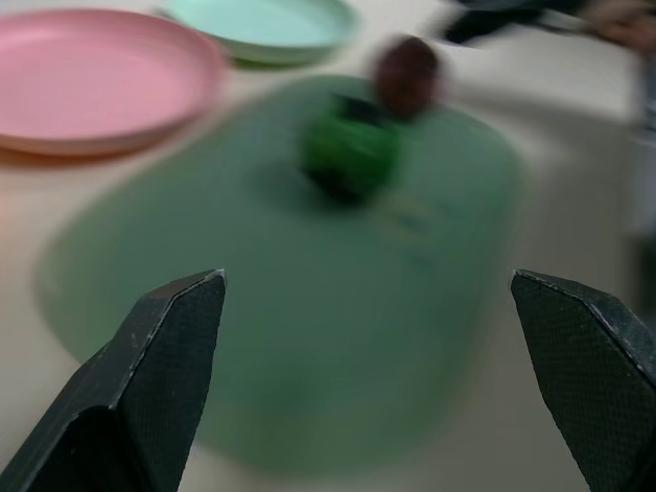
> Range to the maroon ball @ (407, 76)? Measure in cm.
Approx. 29.0 centimetres
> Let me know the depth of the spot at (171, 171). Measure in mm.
Approx. 254 millimetres
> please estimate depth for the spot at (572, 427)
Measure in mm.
Approx. 76 millimetres
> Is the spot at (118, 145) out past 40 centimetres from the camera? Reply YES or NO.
NO
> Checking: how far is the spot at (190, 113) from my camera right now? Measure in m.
Approx. 0.286 metres
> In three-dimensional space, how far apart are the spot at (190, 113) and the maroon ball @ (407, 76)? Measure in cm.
Approx. 15.4 centimetres
